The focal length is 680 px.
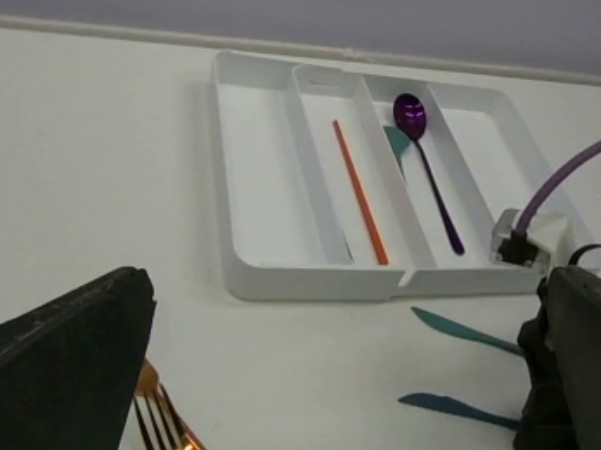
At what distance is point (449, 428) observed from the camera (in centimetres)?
48.9

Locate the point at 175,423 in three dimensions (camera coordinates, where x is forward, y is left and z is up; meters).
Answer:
(0.442, 0.078, -0.125)

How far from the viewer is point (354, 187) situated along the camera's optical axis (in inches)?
24.83

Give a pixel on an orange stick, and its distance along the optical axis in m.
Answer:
(357, 186), 0.630 m

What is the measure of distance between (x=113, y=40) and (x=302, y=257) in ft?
1.056

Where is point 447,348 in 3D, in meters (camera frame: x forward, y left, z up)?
(0.537, -0.118, -0.099)

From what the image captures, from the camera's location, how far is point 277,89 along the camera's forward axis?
0.706 metres

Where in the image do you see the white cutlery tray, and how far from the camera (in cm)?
(317,286), 52.8 cm

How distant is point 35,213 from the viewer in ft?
1.741

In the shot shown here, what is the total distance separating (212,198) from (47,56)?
0.223m

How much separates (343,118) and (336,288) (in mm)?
231

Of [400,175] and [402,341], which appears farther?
[400,175]

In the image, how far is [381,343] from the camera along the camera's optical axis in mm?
526

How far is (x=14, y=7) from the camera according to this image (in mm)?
699

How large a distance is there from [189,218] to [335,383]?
0.181m

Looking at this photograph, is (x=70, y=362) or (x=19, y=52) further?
(x=19, y=52)

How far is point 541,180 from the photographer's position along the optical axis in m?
0.698

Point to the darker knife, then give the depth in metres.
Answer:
(458,409), 0.501 metres

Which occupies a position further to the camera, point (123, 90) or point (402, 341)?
point (123, 90)

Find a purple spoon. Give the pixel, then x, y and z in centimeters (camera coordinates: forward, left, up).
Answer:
(413,115), at (70.2, -11.9, 11.6)

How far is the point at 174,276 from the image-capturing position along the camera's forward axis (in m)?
0.522
